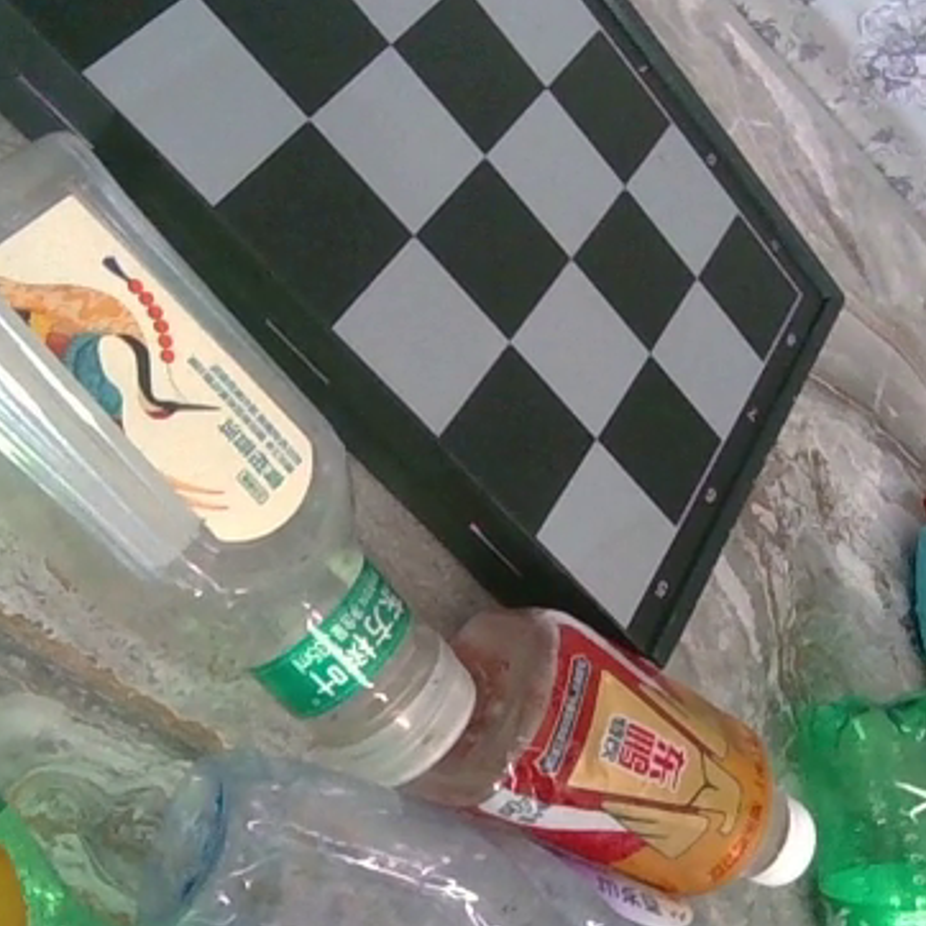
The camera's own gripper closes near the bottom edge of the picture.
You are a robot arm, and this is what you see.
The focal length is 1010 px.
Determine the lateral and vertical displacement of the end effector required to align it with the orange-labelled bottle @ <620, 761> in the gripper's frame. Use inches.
Right: 1.1 in, down: 3.9 in
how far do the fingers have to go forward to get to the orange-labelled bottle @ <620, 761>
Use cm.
About 14.0 cm
